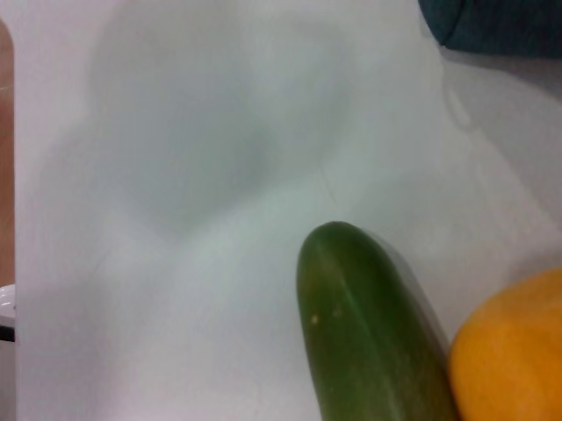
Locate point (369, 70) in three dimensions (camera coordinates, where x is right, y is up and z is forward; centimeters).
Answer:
(3.5, 6.1, 22.9)

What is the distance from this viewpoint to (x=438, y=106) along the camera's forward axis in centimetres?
21.9

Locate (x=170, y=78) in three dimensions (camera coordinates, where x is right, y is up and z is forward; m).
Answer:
(-0.055, 0.063, 0.252)

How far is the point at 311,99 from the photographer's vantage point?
0.23 metres

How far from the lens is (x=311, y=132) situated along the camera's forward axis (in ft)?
0.75

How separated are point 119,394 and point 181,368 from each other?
0.03 m

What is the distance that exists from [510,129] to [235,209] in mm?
116

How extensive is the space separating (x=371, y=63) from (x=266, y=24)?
5.4cm

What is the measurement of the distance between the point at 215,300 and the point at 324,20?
132 mm

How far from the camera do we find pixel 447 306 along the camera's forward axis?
202 millimetres

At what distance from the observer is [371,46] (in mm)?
231

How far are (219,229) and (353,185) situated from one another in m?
0.06

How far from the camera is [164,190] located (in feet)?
0.79

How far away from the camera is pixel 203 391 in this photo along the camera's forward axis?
218 mm

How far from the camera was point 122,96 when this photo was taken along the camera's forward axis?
25.7cm

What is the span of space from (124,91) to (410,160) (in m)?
0.14

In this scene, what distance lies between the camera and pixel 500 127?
0.694 feet

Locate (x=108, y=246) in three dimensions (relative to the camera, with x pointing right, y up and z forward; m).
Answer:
(-0.081, -0.016, 0.242)
